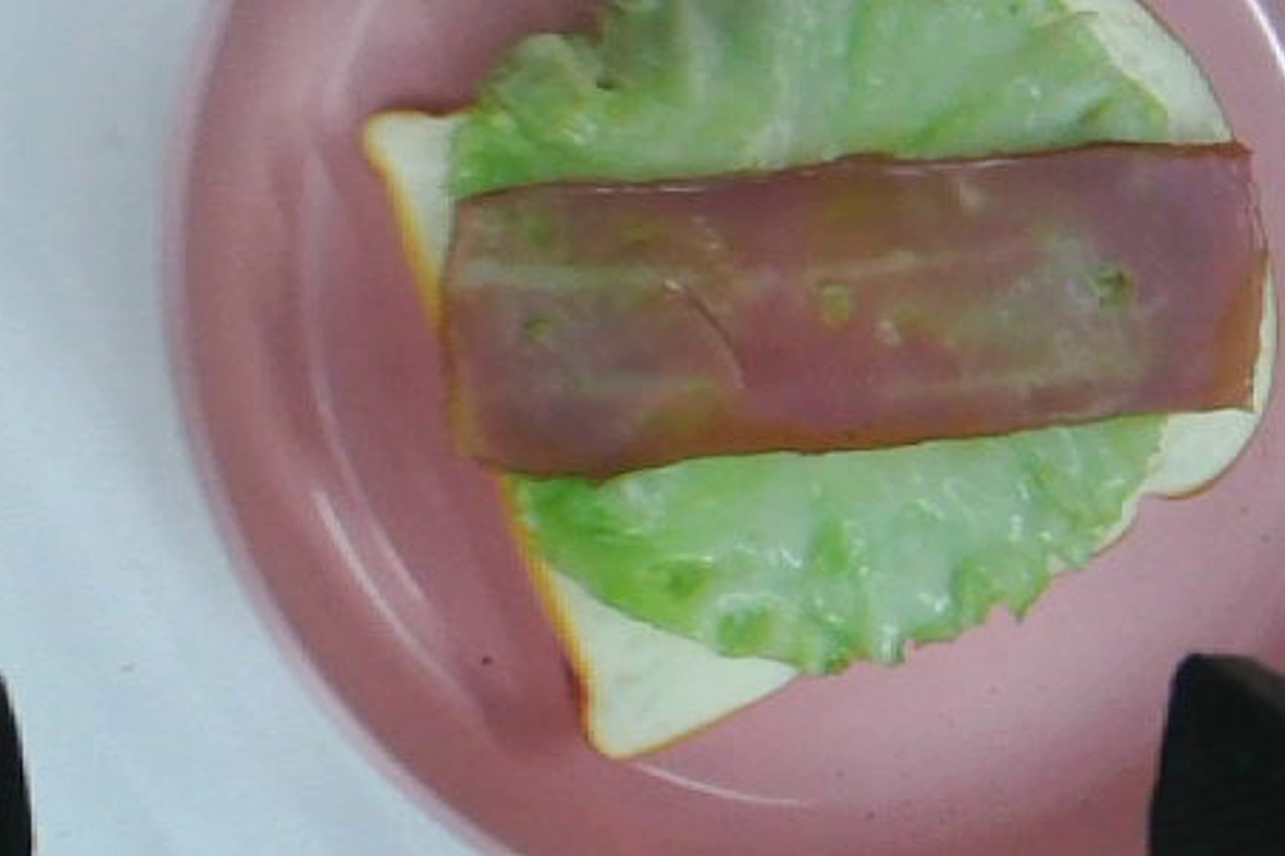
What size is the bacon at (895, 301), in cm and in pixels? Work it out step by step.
True size ≈ 12.6 cm
Edges: (447, 340), (1264, 270)
Apparent size = sqrt((1264 - 447)^2 + (340 - 270)^2) = 820 px
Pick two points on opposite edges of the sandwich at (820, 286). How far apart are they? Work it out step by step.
True size ≈ 12.9 cm
Edges: (462, 444), (1217, 112)
Apparent size = sqrt((1217 - 462)^2 + (444 - 112)^2) = 825 px
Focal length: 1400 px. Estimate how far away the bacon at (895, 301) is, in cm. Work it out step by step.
Depth = focal length * true size / apparent size = 1400 * 12.6 / 820 = 21.5 cm
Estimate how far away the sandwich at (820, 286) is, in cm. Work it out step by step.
Depth = focal length * true size / apparent size = 1400 * 12.9 / 825 = 21.9 cm
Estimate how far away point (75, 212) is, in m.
0.233
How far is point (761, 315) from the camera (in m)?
0.211
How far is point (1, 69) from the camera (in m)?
0.229
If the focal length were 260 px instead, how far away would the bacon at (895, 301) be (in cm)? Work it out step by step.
Depth = focal length * true size / apparent size = 260 * 12.6 / 820 = 4.0 cm
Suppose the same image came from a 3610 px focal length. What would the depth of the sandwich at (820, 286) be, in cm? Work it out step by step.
Depth = focal length * true size / apparent size = 3610 * 12.9 / 825 = 56.4 cm
